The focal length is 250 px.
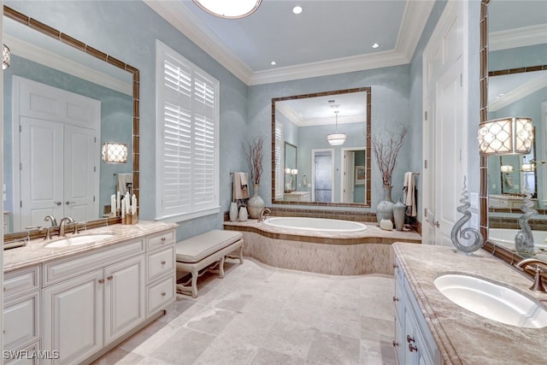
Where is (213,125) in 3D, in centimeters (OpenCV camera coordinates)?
(-90, -86, 376)

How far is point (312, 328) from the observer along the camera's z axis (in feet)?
7.07

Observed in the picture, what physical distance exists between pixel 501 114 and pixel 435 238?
154 centimetres

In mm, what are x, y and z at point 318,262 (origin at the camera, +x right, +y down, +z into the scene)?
(600, 1075, 3355)

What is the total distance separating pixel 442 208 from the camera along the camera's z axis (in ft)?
7.70

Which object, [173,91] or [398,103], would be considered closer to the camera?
[173,91]

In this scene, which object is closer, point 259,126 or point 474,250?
point 474,250

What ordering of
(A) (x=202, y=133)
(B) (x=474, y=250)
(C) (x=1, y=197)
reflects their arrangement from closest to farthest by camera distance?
(C) (x=1, y=197) → (B) (x=474, y=250) → (A) (x=202, y=133)

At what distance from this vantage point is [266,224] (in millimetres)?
4016

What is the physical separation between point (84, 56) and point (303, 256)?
124 inches

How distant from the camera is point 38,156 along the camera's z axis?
1775mm

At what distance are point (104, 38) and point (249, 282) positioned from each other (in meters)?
2.90

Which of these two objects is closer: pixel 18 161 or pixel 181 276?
pixel 18 161

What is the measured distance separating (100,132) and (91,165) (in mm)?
305

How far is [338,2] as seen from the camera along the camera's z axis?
2.72 m

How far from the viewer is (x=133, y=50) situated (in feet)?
8.11

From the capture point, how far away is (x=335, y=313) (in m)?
2.40

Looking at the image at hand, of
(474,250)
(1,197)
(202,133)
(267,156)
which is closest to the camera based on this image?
(1,197)

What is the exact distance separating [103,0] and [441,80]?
311cm

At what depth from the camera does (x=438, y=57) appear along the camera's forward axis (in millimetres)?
2469

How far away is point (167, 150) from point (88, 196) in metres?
0.98

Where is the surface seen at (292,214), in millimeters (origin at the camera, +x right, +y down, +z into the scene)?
(341, 560, 4441)

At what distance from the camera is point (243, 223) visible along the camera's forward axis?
4039 mm
